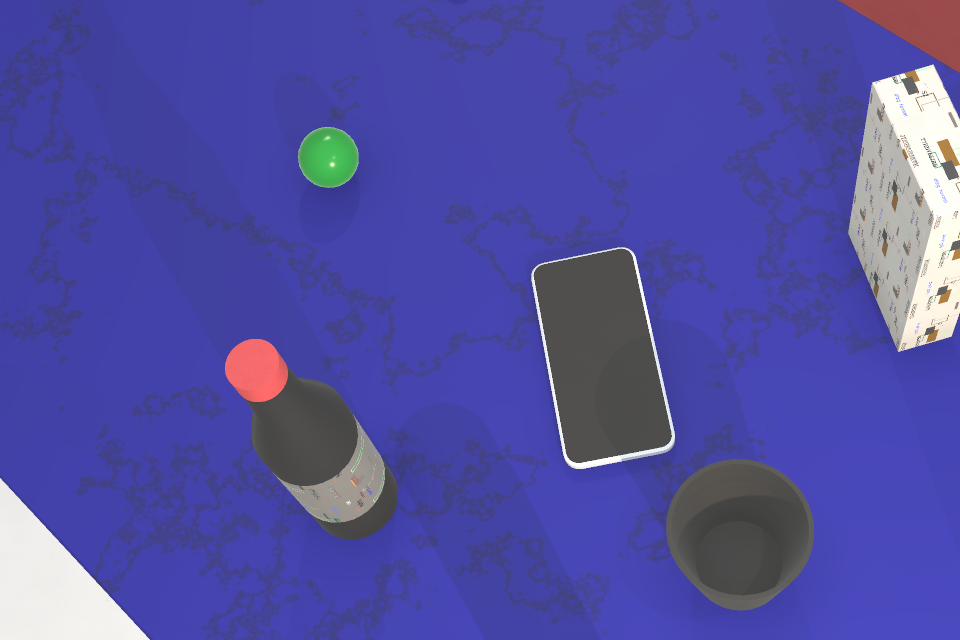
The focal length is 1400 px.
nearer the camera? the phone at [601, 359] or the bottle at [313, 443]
The bottle.

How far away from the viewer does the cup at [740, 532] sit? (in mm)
Approximately 900 mm.

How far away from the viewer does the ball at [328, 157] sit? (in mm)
Approximately 1028 mm.

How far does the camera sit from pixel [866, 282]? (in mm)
Approximately 963 mm.

